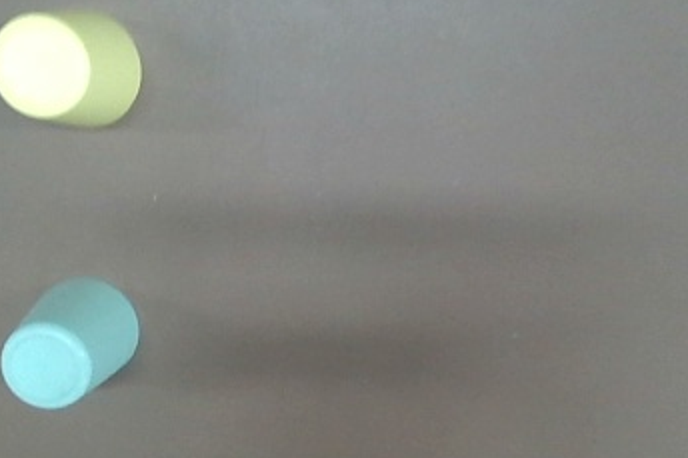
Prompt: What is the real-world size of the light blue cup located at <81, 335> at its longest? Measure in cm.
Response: 10.0 cm.

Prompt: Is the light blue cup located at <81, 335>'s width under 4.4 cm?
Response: No.

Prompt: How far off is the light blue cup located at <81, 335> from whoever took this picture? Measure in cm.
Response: 48.2 cm.

